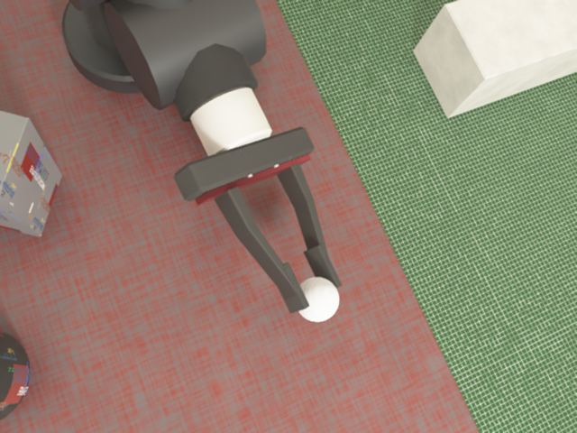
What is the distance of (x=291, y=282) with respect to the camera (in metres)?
0.513

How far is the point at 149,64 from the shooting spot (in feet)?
1.597

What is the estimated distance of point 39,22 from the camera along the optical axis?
26.02 inches

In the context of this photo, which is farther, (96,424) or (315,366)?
(315,366)

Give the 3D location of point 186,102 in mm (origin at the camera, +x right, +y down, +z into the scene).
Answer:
(-89, -99, 514)

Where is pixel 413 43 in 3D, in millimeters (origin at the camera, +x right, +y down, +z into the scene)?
(335, -463, 1591)

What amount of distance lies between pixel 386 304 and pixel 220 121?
272 millimetres

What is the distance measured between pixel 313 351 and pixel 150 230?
21.0cm

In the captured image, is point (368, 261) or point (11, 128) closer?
point (11, 128)

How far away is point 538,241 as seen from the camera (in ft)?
4.894

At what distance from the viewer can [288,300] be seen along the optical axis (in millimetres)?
523

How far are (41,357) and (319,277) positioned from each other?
0.911 ft

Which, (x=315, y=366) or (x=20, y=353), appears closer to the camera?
(x=20, y=353)

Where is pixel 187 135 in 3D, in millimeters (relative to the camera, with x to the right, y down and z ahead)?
(-111, -89, 653)

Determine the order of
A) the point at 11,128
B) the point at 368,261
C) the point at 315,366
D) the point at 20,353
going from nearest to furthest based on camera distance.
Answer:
1. the point at 11,128
2. the point at 20,353
3. the point at 315,366
4. the point at 368,261

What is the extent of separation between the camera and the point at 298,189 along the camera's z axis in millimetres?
558

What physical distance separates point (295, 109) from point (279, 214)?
5.03 inches

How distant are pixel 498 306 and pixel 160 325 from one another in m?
1.050

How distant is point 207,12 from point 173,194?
0.206 m

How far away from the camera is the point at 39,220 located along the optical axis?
1.900 ft

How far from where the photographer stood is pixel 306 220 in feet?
1.834

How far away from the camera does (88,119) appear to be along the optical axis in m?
0.640

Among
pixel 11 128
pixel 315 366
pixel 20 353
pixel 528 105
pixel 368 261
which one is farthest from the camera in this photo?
pixel 528 105
